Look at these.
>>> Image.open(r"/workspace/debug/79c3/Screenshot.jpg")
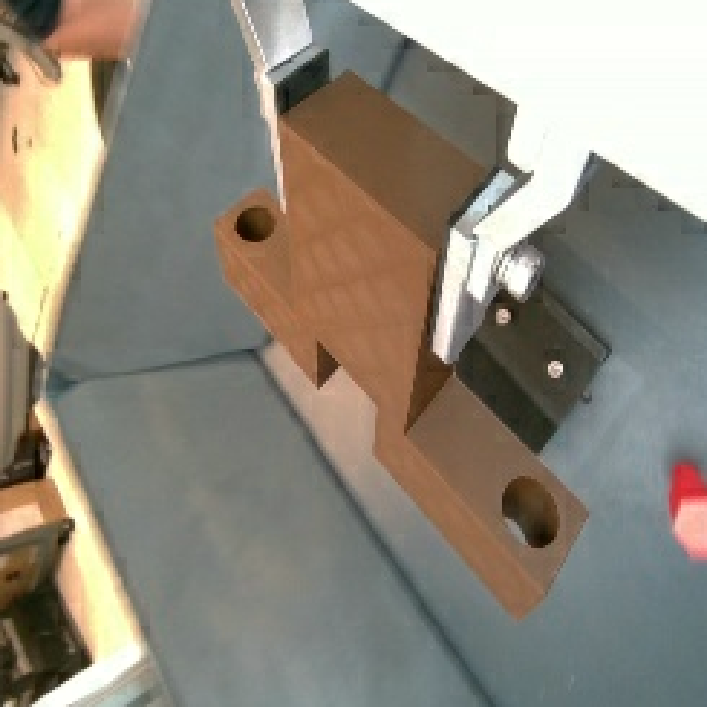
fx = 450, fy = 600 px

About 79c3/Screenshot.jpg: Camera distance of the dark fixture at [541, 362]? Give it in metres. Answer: approximately 0.354 m
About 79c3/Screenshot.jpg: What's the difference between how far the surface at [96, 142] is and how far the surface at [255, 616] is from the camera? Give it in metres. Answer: approximately 1.673 m
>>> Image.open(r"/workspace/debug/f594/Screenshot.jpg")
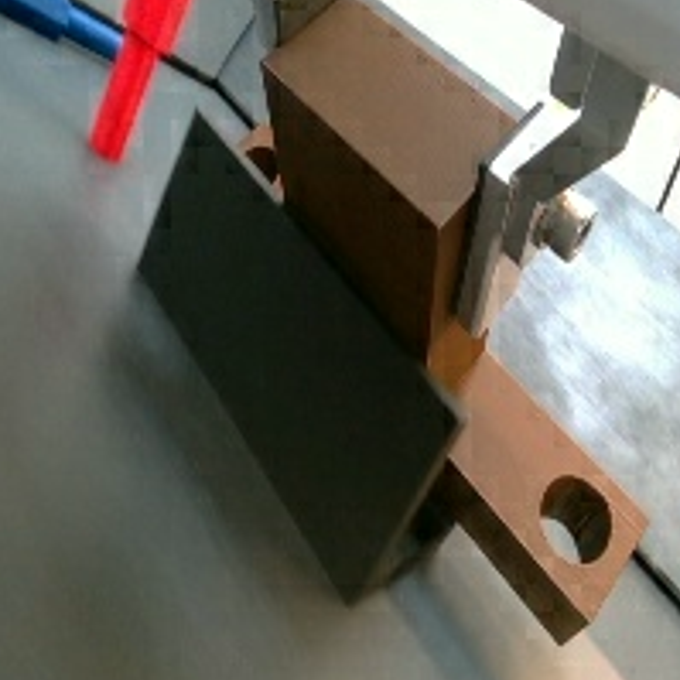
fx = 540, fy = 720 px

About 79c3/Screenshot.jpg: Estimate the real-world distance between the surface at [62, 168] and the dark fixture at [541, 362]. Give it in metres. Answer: approximately 2.640 m
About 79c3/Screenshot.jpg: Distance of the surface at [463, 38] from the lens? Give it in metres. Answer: approximately 0.077 m
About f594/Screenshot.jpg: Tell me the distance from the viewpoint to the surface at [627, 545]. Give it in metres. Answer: approximately 0.146 m
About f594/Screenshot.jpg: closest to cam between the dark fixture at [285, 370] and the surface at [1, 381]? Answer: the surface at [1, 381]
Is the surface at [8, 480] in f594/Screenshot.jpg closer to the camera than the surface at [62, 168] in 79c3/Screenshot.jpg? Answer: yes
